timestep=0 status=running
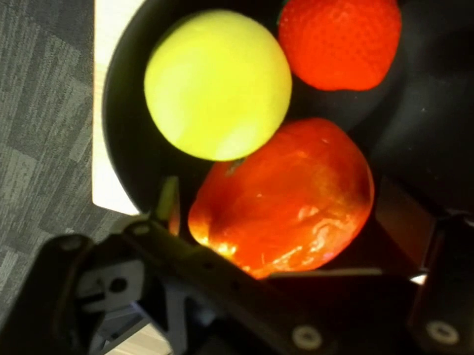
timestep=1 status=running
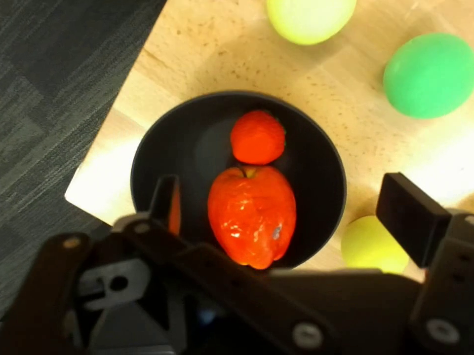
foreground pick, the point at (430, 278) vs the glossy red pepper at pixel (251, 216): the point at (430, 278)
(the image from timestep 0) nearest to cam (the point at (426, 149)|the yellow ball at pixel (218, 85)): the yellow ball at pixel (218, 85)
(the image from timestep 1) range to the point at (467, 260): 9.1 cm
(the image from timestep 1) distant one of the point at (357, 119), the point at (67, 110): the point at (67, 110)
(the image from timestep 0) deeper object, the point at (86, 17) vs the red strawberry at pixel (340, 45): the point at (86, 17)
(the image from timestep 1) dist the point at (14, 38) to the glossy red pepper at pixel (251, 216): 123.2 cm
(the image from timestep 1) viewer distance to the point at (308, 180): 32.1 cm
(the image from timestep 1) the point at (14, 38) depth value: 115.7 cm
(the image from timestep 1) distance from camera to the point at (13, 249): 156.0 cm
